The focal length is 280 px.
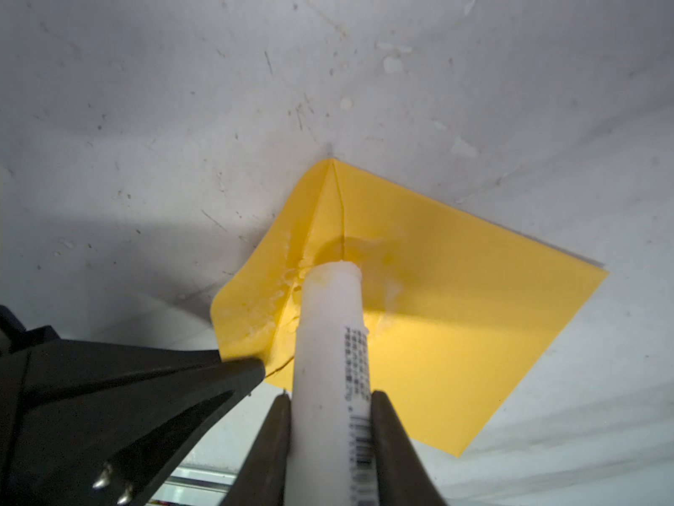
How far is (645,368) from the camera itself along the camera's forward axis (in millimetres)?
126

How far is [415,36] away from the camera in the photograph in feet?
0.291

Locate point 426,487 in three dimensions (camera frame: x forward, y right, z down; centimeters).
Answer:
(5.8, 1.8, 4.3)

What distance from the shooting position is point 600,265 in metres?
0.111

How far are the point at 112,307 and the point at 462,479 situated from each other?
0.208m

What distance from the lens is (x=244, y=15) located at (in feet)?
0.295

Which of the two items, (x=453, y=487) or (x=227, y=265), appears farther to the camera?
(x=453, y=487)

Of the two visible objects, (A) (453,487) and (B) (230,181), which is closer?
(B) (230,181)

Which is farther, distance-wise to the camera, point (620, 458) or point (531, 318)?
point (620, 458)

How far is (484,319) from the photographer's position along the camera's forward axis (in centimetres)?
12.4

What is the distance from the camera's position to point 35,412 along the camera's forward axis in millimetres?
85

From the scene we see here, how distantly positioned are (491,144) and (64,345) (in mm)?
166

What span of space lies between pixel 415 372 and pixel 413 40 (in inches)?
4.97

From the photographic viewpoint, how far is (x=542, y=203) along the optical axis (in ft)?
0.342

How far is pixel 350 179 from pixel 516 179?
0.059 m

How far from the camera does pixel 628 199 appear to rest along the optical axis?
0.101m

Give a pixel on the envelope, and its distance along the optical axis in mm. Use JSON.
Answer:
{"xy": [454, 315], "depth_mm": 124}

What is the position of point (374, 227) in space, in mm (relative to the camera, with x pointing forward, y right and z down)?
(112, 15, -10)

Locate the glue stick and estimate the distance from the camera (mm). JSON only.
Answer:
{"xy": [332, 315], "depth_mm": 95}
